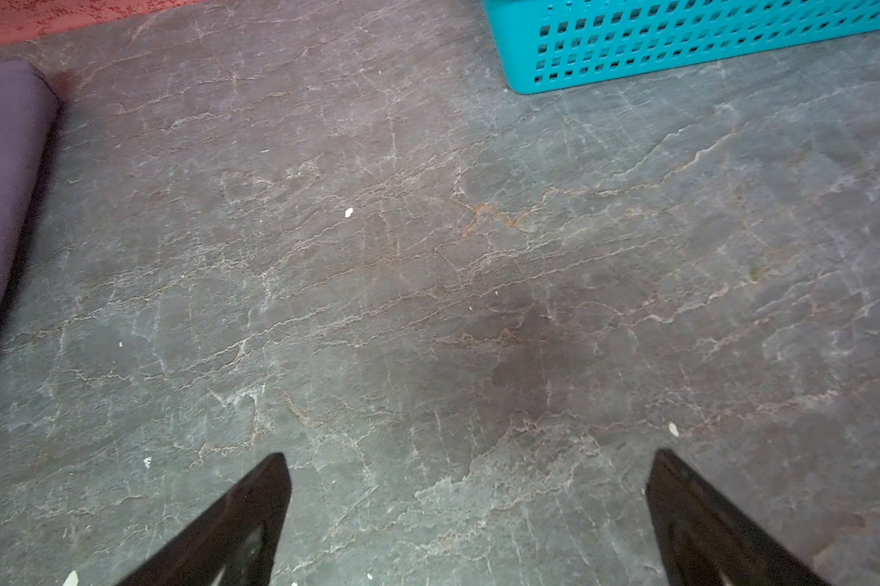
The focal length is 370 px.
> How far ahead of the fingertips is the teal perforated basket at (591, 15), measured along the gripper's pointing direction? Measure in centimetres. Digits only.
19.0
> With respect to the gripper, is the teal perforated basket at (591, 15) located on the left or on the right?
right
